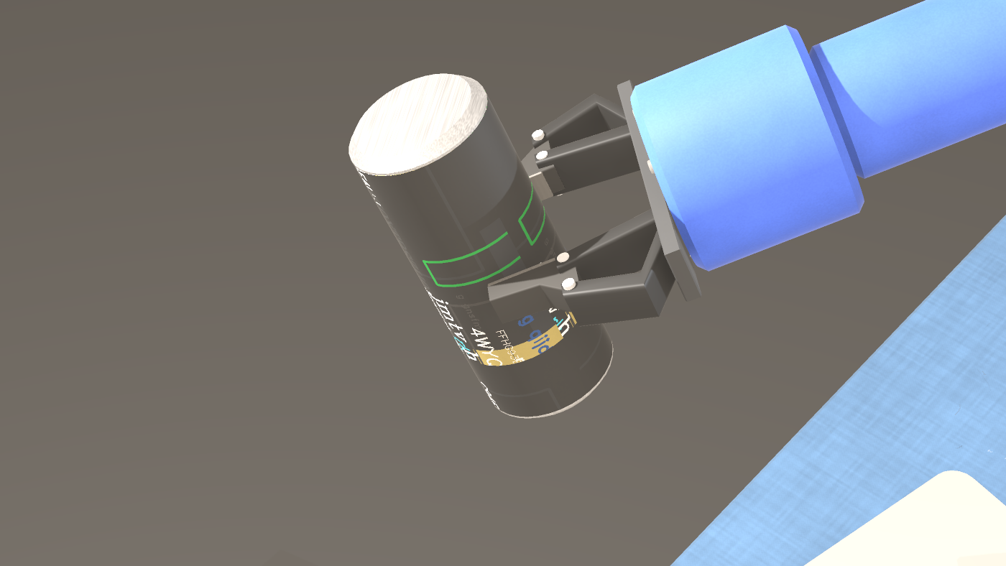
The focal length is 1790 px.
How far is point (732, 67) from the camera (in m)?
0.63
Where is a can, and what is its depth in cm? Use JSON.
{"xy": [476, 238], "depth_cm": 63.0}
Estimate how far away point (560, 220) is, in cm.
204.2
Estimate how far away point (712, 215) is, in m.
0.62
